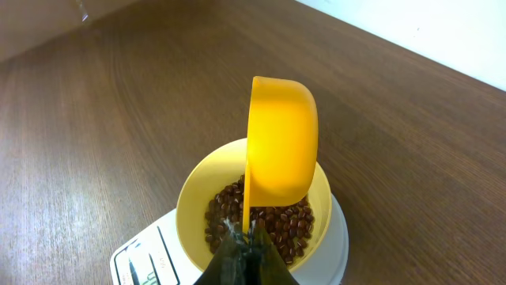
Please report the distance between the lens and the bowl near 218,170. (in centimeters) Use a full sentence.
Measured from the camera, the bowl near 218,170 is 24 cm away.

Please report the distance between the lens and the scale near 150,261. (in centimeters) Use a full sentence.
Measured from the camera, the scale near 150,261 is 25 cm away.

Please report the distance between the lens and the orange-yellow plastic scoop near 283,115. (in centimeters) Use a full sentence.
Measured from the camera, the orange-yellow plastic scoop near 283,115 is 10 cm away.

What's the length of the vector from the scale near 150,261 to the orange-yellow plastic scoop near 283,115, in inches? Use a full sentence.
The scale near 150,261 and the orange-yellow plastic scoop near 283,115 are 9 in apart.

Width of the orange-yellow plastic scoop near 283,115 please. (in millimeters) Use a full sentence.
To grasp the orange-yellow plastic scoop near 283,115, the gripper must open about 28 mm.

